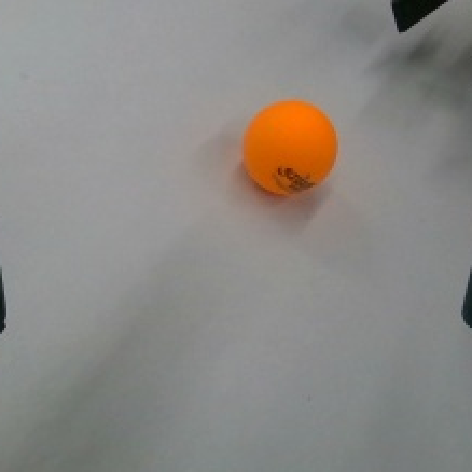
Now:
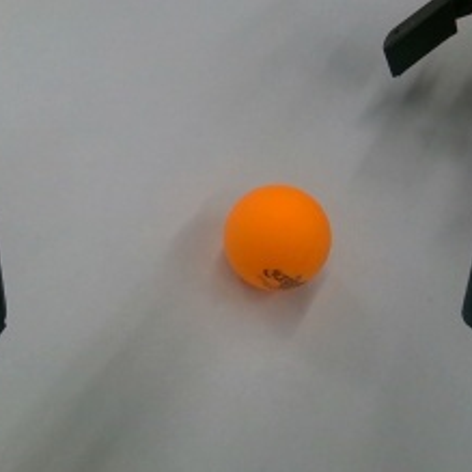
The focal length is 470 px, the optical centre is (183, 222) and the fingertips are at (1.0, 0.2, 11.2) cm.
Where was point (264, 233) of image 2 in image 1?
[279, 136]
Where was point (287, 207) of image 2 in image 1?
[301, 118]
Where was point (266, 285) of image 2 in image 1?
[278, 186]
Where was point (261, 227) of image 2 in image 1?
[278, 131]
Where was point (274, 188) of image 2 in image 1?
[290, 103]
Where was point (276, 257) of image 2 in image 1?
[290, 158]
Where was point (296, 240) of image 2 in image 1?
[307, 145]
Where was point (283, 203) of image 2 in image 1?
[297, 114]
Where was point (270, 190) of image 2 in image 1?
[286, 104]
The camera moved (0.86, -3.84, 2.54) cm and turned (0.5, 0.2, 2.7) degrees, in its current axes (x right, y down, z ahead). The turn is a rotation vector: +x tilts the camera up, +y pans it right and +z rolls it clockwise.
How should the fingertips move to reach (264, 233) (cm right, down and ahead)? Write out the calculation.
Same point in image 1: (279, 136)
Lens distortion: small
Corrected for the turn = (279, 136) rotated by (-0.5, -0.2, -2.7) degrees = (273, 136)
Shift in y = 136 - 233 = -97 px
Pixels from centre = 136 - 222 = -86 px
Depth = (focal length * move down - pixels from centre * move ahead) / shift = (470 * (-3.84) - (-86) * 2.54) / (-97) = (-1804.8 - (-218.44)) / (-97) = -1586.36 / (-97) = 16.4 cm
Right of the camera = (x - centre x) * depth / focal length = (264 - 183) * 16.4 / 470 = 2.8 cm
Down from the camera = (y - centre y) * depth / focal length = (233 - 222) * 16.4 / 470 = 0.4 cm
Offset = (right, down, depth) - fingertips = (2.8, 0.4, 16.4) - (1.0, 0.2, 11.2) = (1.8, 0.2, 5.2) cm
Is that point where the fingertips would close? no
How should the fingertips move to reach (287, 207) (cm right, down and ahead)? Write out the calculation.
Same point in image 1: (301, 118)
Lens distortion: small
Corrected for the turn = (301, 118) rotated by (-0.5, -0.2, -2.7) degrees = (294, 117)
Shift in y = 117 - 207 = -90 px
Pixels from centre = 117 - 222 = -105 px
Depth = (focal length * move down - pixels from centre * move ahead) / shift = (470 * (-3.84) - (-105) * 2.54) / (-90) = (-1804.8 - (-266.7)) / (-90) = -1538.1 / (-90) = 17.1 cm
Right of the camera = (x - centre x) * depth / focal length = (287 - 183) * 17.1 / 470 = 3.8 cm
Down from the camera = (y - centre y) * depth / focal length = (207 - 222) * 17.1 / 470 = -0.5 cm
Offset = (right, down, depth) - fingertips = (3.8, -0.5, 17.1) - (1.0, 0.2, 11.2) = (2.8, -0.7, 5.9) cm
Is that point where the fingertips would close? no
